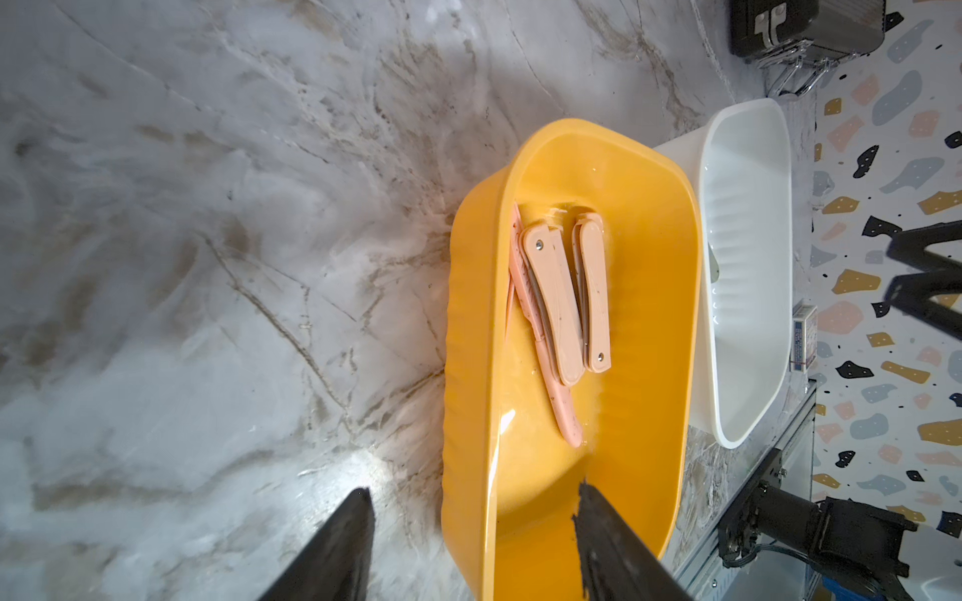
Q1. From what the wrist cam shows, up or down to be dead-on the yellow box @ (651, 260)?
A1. up

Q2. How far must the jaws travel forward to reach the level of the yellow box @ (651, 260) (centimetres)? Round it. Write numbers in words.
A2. sixteen centimetres

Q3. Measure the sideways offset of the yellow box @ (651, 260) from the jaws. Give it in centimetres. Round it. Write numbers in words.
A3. twelve centimetres to the right

